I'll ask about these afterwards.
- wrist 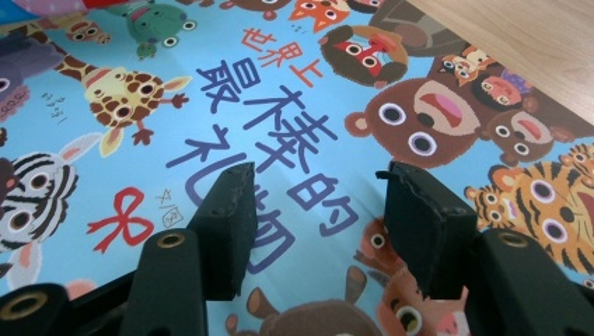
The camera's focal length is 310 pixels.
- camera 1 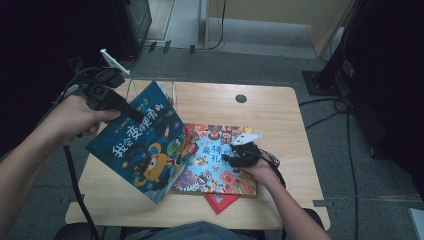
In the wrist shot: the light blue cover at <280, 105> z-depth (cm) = 13.4
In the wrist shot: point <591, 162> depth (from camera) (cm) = 12.0
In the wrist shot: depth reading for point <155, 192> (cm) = 11.5
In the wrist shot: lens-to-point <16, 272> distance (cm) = 10.1
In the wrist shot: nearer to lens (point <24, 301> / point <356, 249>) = point <24, 301>
